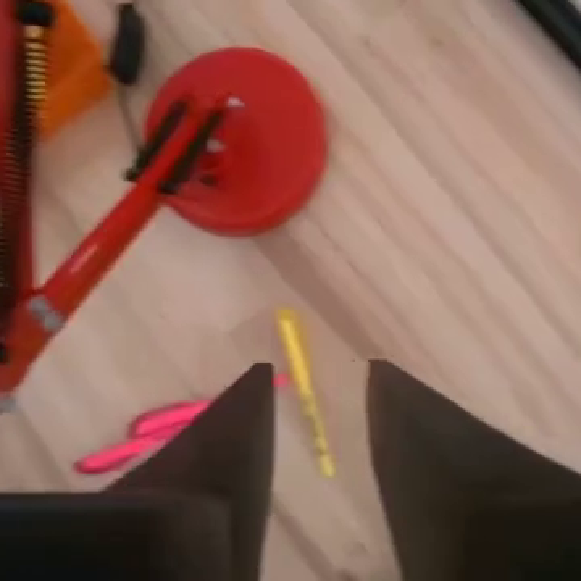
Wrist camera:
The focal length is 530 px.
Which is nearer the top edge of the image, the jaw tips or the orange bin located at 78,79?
the orange bin located at 78,79
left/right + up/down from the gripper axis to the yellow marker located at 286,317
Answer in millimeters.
left: 1, down: 107
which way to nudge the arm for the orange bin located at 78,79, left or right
left
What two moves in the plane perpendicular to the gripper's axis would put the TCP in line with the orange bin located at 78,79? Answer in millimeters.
left: 161, up: 69
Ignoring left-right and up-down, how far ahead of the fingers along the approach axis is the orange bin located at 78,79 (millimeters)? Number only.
338
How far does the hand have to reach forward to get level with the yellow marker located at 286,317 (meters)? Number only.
0.285
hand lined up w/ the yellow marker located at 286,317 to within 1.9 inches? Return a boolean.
false
